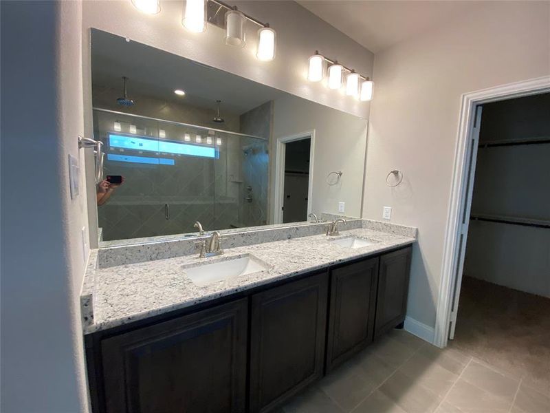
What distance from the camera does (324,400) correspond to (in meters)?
1.44

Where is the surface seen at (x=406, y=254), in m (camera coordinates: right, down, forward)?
(1.14, 0.41, 2.01)

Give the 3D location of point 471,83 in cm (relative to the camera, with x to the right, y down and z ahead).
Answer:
(146, -91, 172)

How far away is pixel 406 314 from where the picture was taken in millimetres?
2168

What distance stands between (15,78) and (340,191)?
2.20 m

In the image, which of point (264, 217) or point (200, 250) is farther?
point (264, 217)

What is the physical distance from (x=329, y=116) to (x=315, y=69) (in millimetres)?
440

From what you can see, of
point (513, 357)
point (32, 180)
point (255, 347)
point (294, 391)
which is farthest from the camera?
point (513, 357)

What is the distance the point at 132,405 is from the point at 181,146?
4.20 feet

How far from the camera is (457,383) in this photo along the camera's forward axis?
1.58 m

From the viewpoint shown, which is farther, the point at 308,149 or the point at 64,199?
the point at 308,149

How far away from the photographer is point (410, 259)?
2.08m

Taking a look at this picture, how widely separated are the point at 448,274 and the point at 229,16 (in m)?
2.43

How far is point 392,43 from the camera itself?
2.12 m

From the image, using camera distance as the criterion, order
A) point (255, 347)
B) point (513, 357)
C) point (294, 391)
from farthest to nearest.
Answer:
point (513, 357) → point (294, 391) → point (255, 347)

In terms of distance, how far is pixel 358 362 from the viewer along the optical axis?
1.75 m

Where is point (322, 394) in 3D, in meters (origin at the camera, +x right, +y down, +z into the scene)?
(0.30, 1.19, 1.47)

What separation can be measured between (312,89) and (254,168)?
850mm

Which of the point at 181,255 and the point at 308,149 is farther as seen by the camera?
the point at 308,149

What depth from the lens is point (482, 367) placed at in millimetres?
1727

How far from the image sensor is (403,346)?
6.38ft

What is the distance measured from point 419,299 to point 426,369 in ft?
1.84

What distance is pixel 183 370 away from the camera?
92 centimetres
